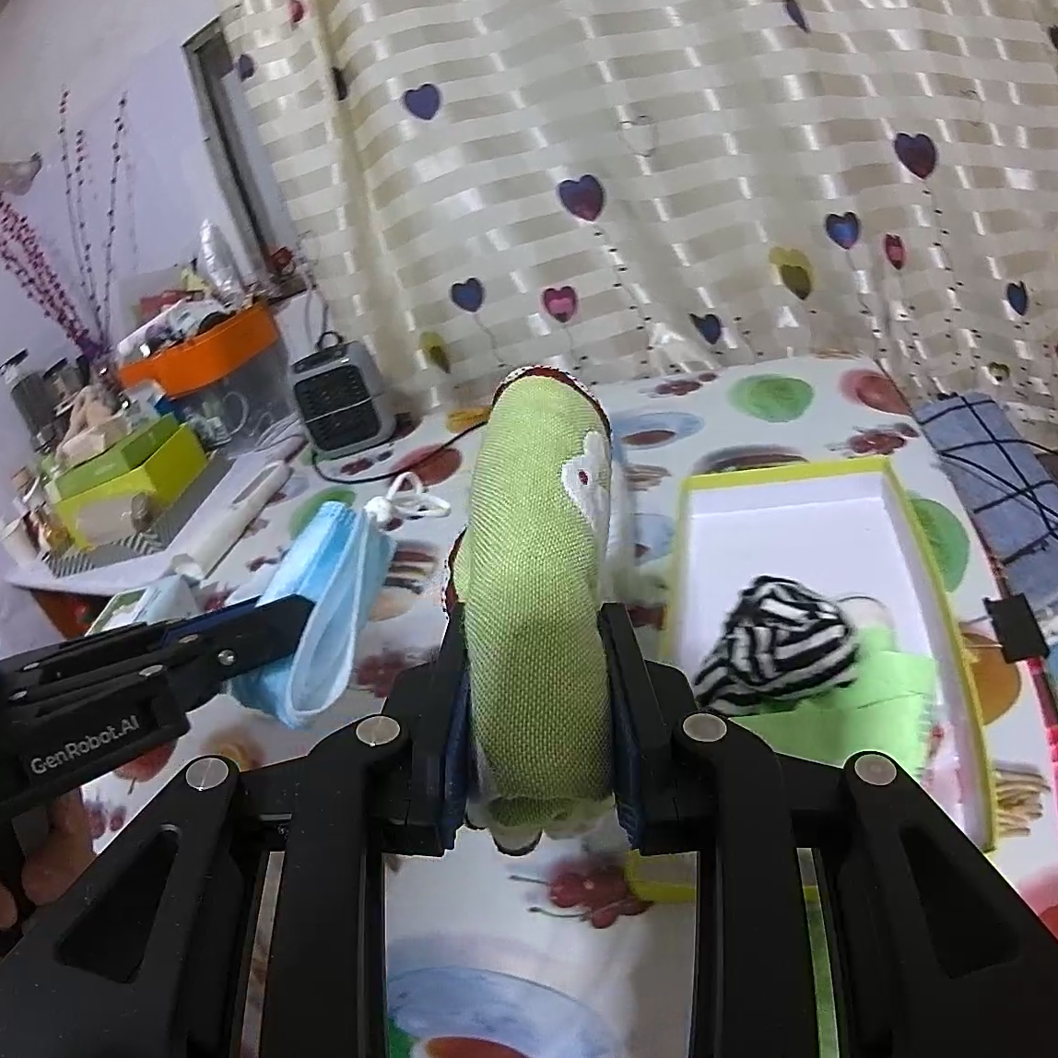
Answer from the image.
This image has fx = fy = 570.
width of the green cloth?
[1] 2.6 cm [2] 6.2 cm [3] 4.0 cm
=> [1]
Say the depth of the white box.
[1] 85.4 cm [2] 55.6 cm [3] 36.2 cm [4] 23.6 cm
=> [3]
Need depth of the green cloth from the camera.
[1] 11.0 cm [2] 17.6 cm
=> [1]
